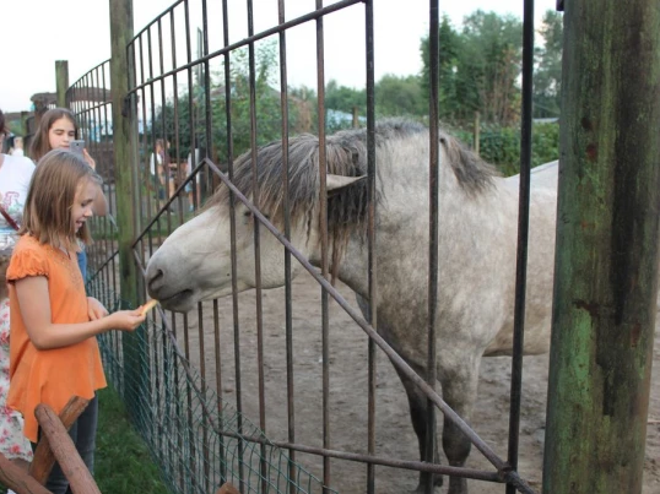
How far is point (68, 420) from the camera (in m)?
1.803
